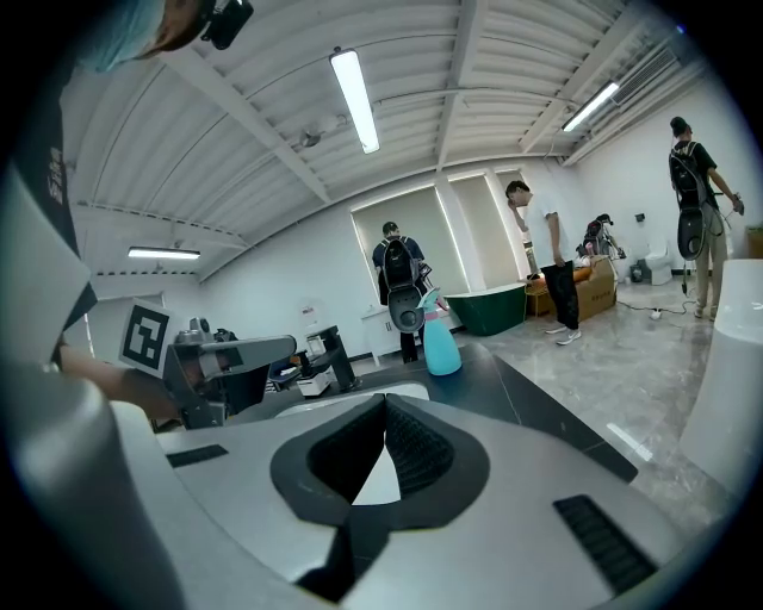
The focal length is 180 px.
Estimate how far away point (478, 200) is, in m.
2.770
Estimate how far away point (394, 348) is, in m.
2.563
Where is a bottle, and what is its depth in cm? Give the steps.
Pixel: (441, 350)
Edge pixels: (422, 297), (447, 373)
Apparent size = sqrt((447 - 422)^2 + (373 - 297)^2) = 80 px
Real size: about 18.9 cm
Distance = focal length * real size / apparent size = 180 * 18.9 / 80 = 42.5 cm
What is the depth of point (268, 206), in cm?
240.4
